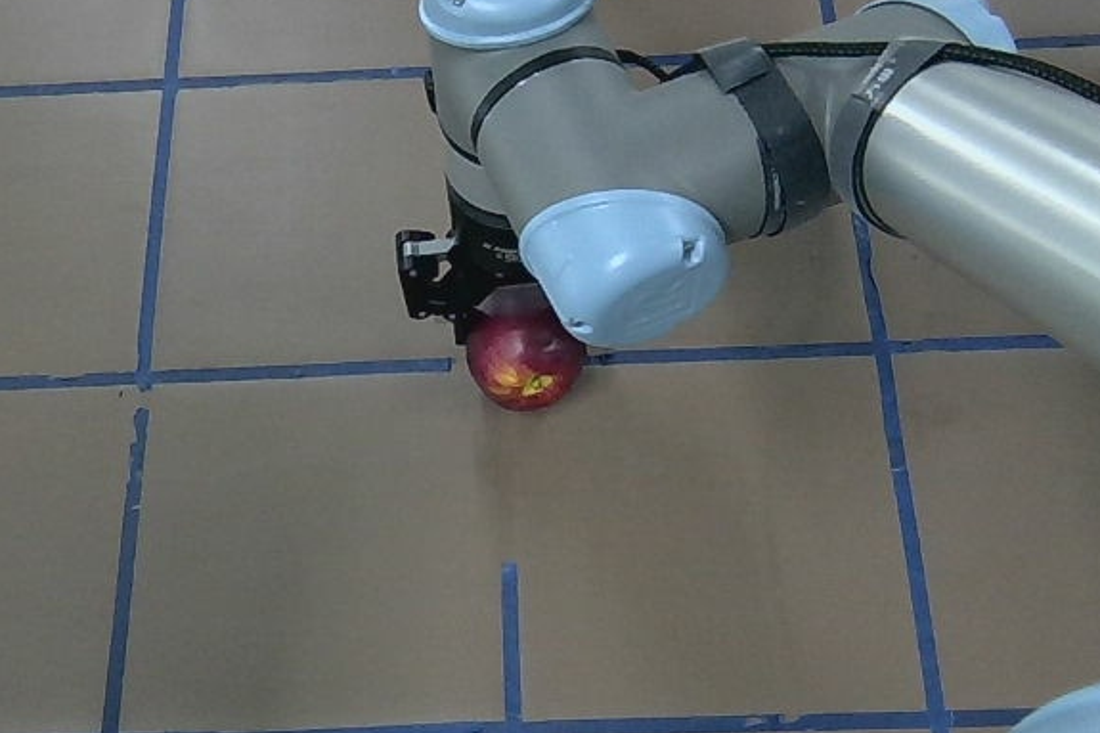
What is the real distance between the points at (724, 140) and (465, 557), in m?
0.373
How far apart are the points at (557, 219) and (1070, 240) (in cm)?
19.5
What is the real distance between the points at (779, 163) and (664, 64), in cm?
45.8
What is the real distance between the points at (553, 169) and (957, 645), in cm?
43.3
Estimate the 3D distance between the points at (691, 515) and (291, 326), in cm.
29.5
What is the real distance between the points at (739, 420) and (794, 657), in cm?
15.6
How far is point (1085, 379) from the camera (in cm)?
85.9
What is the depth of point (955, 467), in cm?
83.6
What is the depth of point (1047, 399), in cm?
85.3
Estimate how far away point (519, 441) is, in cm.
86.3
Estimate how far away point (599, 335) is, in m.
0.556
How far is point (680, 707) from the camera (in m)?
0.785
